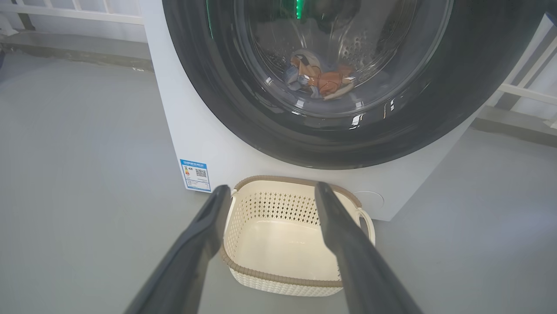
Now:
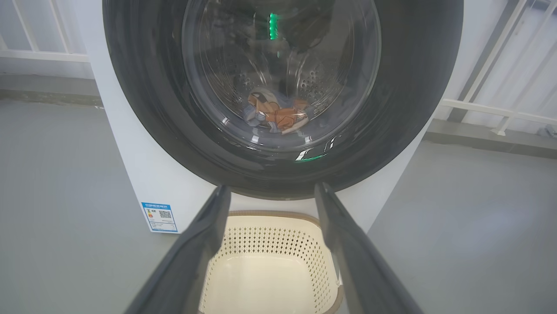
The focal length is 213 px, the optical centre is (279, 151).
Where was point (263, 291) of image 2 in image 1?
[289, 254]
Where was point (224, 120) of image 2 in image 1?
[268, 80]
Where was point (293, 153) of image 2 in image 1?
[334, 121]
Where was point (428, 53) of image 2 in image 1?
[507, 16]
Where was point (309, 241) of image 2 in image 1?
hidden
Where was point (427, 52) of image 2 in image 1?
[505, 15]
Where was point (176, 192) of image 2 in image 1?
[212, 153]
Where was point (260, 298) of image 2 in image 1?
[286, 261]
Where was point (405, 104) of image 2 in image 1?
[470, 74]
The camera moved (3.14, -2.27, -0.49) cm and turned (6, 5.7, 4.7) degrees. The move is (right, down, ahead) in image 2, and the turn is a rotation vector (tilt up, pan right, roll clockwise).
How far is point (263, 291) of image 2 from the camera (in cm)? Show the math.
Same point in image 1: (289, 254)
Lens distortion: small
Corrected for the turn = (289, 254) rotated by (-6, -5.7, -4.7) degrees = (278, 282)
Parallax in x = 278 − 263 = 15 px
Pixels from centre = 278 − 279 = -1 px
Depth = (focal length × move right − pixels from centre × move ahead) ÷ parallax = (213 × 3.14 − (-1) × (-0.49)) ÷ 15 = (668.82 − 0.49) ÷ 15 = 668.33 ÷ 15 = 44.6 cm
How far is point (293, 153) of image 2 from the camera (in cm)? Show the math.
Same point in image 1: (334, 121)
Lens distortion: small
Corrected for the turn = (334, 121) rotated by (-6, -5.7, -4.7) degrees = (310, 140)
Parallax in x = 310 − 293 = 17 px
Pixels from centre = 310 − 279 = 31 px
Depth = (focal length × move right − pixels from centre × move ahead) ÷ parallax = (213 × 3.14 − 31 × (-0.49)) ÷ 17 = (668.82 − (-15.19)) ÷ 17 = 684.01 ÷ 17 = 40.2 cm
